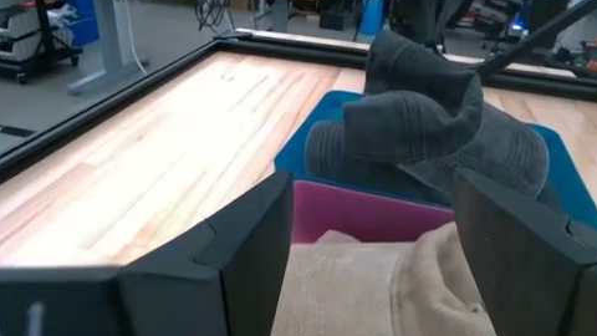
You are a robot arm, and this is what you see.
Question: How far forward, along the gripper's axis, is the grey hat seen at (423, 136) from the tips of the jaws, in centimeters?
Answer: Roughly 22.7 cm ahead of the tips.

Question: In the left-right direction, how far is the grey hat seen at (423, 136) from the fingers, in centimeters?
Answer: From here, 6.2 cm to the right.

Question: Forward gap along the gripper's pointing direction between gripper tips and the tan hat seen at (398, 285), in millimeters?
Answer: Close to 89 mm.

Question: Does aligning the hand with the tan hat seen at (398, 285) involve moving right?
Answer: Yes

